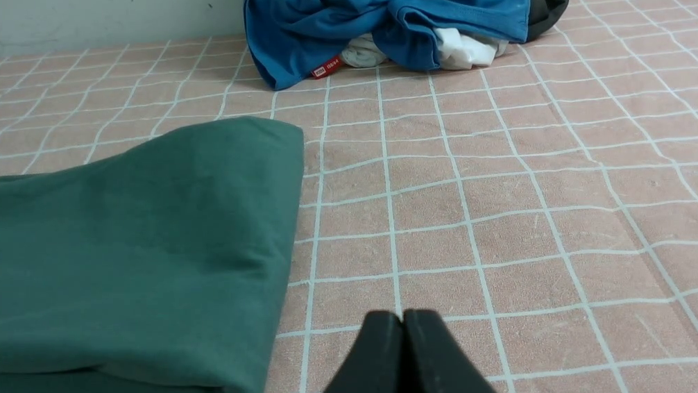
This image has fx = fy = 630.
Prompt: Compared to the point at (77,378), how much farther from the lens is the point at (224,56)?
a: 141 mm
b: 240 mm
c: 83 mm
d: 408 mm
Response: d

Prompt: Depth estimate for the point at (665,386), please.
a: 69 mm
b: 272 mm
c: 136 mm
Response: b

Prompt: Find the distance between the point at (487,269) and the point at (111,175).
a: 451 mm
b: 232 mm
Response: b

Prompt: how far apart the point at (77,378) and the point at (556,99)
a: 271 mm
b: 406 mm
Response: b

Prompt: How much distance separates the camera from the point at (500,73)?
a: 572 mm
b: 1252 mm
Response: a

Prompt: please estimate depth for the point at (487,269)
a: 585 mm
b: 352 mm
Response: b

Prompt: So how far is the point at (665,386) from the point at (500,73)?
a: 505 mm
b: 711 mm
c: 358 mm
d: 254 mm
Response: c

